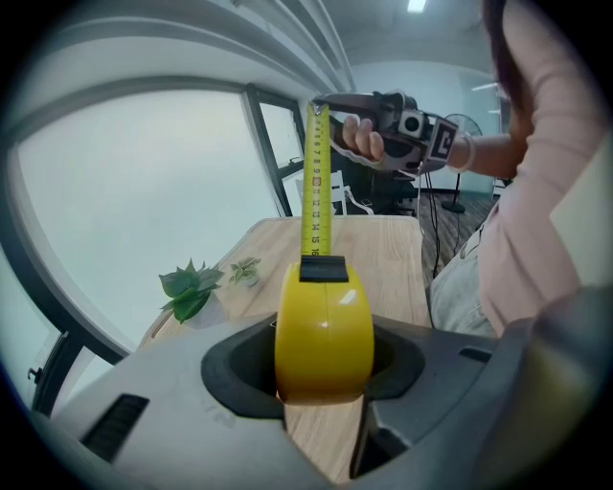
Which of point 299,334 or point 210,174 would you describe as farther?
point 210,174

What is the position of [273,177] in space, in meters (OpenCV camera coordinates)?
(-0.330, -0.625, 1.267)

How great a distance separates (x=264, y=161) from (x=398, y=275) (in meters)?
1.35

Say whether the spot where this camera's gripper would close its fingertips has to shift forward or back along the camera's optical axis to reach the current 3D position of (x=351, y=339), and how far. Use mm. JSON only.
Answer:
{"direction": "back", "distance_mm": 47}

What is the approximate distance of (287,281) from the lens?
86 mm

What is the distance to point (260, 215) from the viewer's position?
124.7 centimetres

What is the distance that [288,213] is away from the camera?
1494 mm

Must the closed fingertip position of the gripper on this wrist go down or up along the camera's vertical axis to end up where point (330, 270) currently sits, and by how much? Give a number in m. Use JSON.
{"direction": "up", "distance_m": 0.036}

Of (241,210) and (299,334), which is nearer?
(299,334)

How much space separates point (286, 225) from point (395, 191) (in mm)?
1465

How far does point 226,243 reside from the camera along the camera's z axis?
0.95 meters

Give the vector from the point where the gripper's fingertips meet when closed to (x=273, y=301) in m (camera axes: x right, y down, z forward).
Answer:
(-0.093, 0.089, 0.221)

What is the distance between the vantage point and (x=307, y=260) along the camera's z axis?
9.6 cm

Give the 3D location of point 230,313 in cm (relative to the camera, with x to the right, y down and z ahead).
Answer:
(-20.1, 18.0, 32.3)

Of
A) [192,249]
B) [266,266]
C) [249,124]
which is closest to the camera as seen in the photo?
[266,266]

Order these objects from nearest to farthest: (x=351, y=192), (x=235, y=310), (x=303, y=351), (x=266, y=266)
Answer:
(x=303, y=351)
(x=235, y=310)
(x=266, y=266)
(x=351, y=192)

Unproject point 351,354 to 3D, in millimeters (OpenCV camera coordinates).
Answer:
(21, 56, 60)

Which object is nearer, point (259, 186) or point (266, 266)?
point (266, 266)

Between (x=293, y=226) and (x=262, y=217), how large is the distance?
29.82 inches

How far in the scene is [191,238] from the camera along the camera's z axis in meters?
0.72

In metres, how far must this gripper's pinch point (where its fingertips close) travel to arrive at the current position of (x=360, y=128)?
0.18

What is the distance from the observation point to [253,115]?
932 millimetres

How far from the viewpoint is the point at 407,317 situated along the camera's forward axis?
22.6 cm

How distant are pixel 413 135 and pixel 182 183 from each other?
1007 mm

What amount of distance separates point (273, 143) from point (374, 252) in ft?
4.75

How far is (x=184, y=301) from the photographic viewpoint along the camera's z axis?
205mm

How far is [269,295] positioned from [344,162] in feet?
5.17
